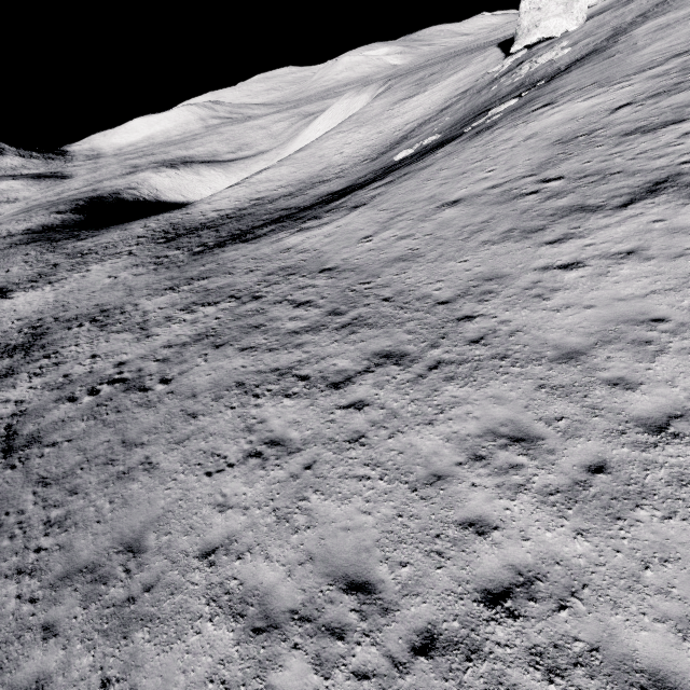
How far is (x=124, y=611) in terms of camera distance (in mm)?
7176

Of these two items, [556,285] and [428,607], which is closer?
[428,607]

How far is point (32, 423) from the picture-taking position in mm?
14703

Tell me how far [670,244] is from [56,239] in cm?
7791

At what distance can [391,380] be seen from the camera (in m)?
9.54

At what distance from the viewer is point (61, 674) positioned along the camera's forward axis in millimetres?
6609

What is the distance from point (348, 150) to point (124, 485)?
5254 cm

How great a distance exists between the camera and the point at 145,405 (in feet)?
43.0

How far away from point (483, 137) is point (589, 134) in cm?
733

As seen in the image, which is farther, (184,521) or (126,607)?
(184,521)

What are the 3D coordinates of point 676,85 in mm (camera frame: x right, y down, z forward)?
(14151, -11068, 14727)

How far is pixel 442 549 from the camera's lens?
6.04 metres

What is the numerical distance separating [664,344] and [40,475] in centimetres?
1813

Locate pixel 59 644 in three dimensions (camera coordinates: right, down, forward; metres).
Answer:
(-5.84, 6.13, 7.07)

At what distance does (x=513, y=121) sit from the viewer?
20625mm

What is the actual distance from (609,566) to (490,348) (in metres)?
5.04

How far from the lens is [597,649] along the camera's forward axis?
454 cm

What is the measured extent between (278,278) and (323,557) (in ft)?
47.3

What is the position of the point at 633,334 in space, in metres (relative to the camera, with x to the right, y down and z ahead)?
(6.40, -0.23, 7.66)

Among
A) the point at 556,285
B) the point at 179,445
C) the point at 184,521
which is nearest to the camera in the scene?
the point at 184,521

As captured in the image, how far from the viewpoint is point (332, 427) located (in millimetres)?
9047

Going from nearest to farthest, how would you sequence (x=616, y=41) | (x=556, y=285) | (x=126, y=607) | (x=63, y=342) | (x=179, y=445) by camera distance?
(x=126, y=607), (x=556, y=285), (x=179, y=445), (x=63, y=342), (x=616, y=41)

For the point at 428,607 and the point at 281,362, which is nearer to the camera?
the point at 428,607
